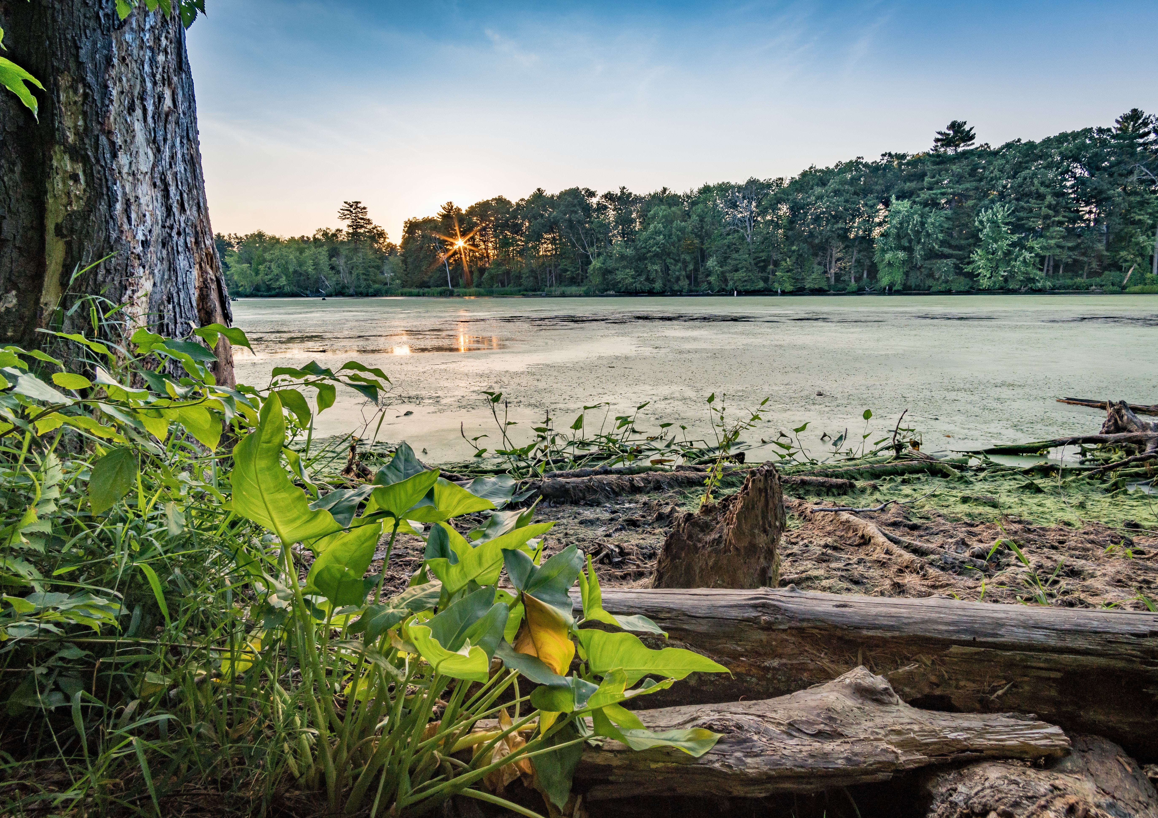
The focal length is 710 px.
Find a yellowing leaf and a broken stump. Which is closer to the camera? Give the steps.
Yellowing leaf: at (545, 635), depth ≈ 104.5 cm
Broken stump: at (727, 539), depth ≈ 195.9 cm
Depths: 104.5 < 195.9
Closer: yellowing leaf
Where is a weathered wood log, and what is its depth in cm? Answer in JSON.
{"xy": [807, 744], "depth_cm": 123.3}
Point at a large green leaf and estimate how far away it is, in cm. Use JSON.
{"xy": [273, 484], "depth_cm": 92.7}
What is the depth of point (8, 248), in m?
1.830
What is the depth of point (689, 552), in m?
2.001
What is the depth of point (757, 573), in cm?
196.7
